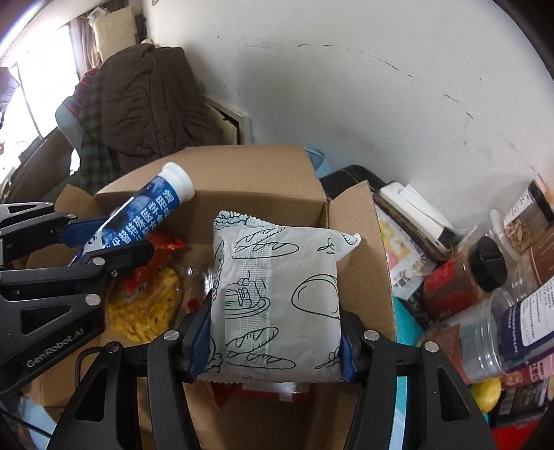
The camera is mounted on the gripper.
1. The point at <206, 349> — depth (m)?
0.075 metres
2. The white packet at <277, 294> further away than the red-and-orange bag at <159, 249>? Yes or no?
No
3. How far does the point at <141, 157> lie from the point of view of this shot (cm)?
52.8 centimetres
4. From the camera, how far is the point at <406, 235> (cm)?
26.9 centimetres
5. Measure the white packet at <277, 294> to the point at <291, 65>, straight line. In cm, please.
48.8 centimetres
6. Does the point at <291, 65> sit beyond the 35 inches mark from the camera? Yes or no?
No
